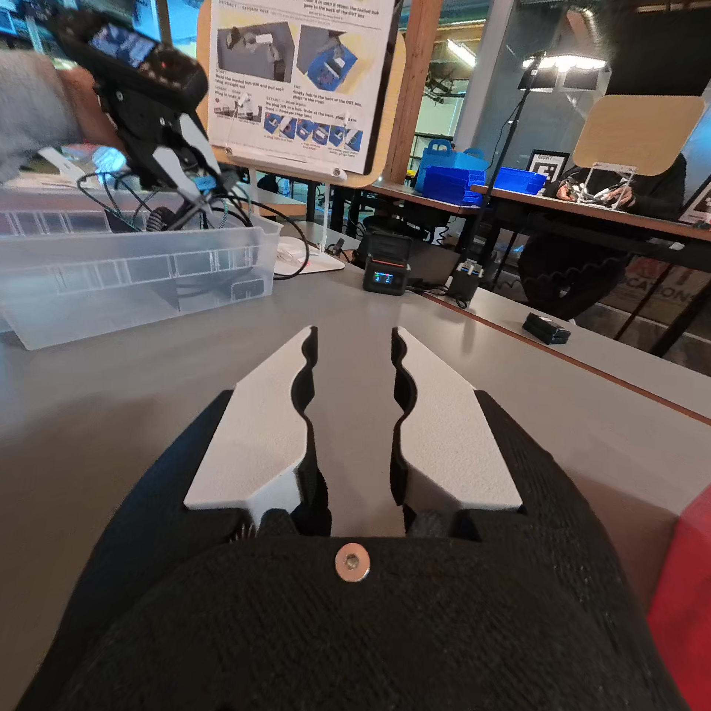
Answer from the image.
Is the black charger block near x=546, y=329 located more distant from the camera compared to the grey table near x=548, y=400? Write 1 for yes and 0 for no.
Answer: 1
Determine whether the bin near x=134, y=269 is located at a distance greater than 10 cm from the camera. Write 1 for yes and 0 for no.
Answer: 1
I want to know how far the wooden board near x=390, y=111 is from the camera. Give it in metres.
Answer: 0.491 m
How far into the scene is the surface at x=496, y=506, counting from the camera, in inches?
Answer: 2.5 in
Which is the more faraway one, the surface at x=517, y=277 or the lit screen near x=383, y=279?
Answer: the surface at x=517, y=277
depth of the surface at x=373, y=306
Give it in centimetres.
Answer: 47.9 cm
